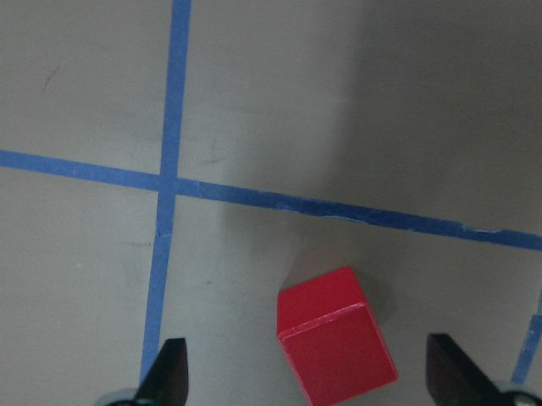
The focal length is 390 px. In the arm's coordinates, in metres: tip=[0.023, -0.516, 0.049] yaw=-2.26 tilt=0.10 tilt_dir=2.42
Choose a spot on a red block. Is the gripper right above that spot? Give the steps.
Red block: pixel (328, 333)
Spot straight below the gripper: (300, 320)
Offset right in the picture ≈ 0.012 m
Offset up in the picture ≈ -0.004 m
Picture right, in the arm's axes = (cos(yaw), sin(yaw)) = (cos(-2.26), sin(-2.26)) = (-0.636, -0.772)
Picture up, in the arm's axes = (-sin(yaw), cos(yaw)) = (0.772, -0.636)
Move = offset right * picture right + offset up * picture up = 0.012 * (-0.636, -0.772) + (-0.004) * (0.772, -0.636) = (-0.011, -0.007) m
Goal = tip + move = (0.023, -0.516) + (-0.011, -0.007) = (0.012, -0.523) m
Distance to move = sqrt((-0.011)^2 + (-0.007)^2) = 0.013 m
Lined up (within 0.02 m)? 0.013 < 0.02, so yes
